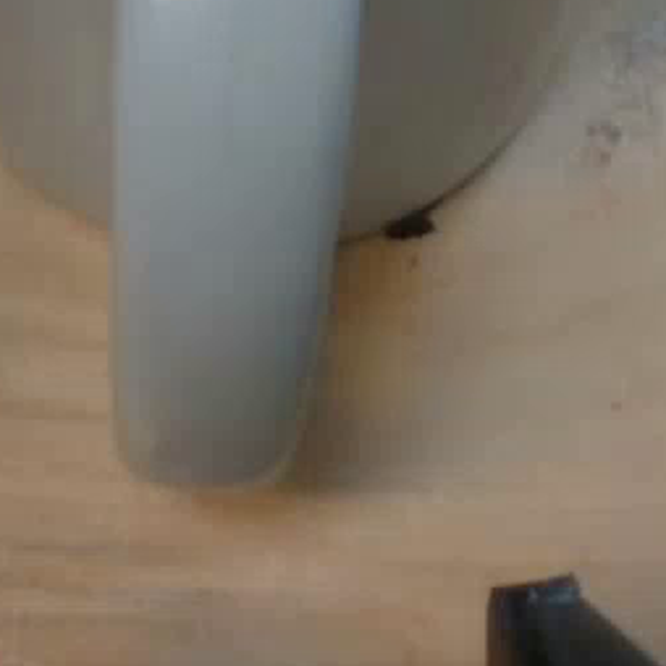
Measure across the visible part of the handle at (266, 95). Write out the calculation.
Actual size: about 1.7 cm
Edge pixels: (117, 90), (352, 98)
Size in the image = sqrt((352 - 117)^2 + (98 - 90)^2) = 235 px
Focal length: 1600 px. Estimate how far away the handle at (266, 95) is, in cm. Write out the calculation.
Depth = focal length * actual size / size in the image = 1600 * 1.7 / 235 = 11.6 cm
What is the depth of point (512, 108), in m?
0.194
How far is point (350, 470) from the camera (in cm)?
18.3
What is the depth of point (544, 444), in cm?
18.5
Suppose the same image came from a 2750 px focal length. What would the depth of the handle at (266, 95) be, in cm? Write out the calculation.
Depth = focal length * actual size / size in the image = 2750 * 1.7 / 235 = 19.9 cm
